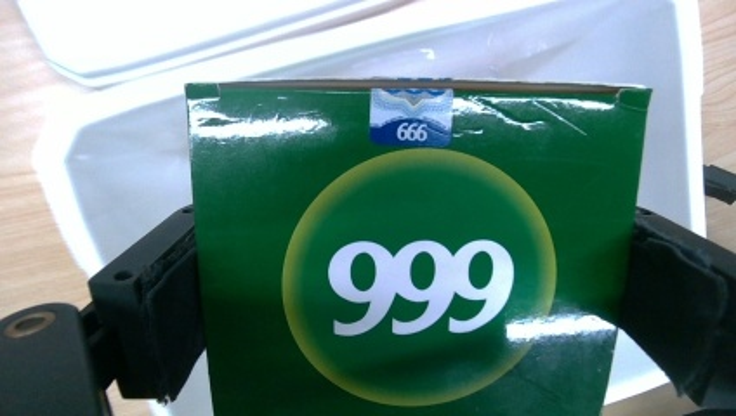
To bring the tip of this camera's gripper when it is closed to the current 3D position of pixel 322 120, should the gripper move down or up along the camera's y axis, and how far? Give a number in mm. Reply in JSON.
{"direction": "up", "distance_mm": 23}

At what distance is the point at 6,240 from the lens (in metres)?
0.239

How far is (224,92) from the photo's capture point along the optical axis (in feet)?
0.217

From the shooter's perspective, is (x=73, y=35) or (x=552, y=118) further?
(x=73, y=35)

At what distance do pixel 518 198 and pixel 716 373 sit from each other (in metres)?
0.044

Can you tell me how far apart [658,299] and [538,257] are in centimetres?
2.4

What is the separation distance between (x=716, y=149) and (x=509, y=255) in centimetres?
32.6

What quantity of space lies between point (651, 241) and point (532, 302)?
26 millimetres

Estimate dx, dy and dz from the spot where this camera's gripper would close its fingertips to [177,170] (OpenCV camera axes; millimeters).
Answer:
(-133, -32, 130)

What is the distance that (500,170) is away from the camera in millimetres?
72

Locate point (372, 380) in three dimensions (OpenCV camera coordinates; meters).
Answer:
(0.001, 0.036, 0.079)

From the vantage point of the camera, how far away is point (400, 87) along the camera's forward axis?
2.67 inches

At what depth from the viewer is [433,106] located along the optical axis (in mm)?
69

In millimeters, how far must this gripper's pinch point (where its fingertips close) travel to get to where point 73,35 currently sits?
218

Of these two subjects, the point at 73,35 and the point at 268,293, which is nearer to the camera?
the point at 268,293

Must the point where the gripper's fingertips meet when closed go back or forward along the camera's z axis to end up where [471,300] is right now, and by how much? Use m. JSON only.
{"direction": "back", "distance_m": 0.036}

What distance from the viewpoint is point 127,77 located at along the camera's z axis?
0.219 metres

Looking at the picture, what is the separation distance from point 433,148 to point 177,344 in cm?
6.0

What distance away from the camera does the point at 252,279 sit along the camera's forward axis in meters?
0.074

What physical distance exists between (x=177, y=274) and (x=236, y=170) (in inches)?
0.88

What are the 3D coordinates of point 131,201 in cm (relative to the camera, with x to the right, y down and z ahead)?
(-15.4, -0.4, 24.3)

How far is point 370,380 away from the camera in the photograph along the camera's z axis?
7.9 cm

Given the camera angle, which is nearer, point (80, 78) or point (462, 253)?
point (462, 253)

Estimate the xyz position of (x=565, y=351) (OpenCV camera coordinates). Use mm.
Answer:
(42, 31, 81)

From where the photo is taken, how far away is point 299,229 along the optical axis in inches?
2.85
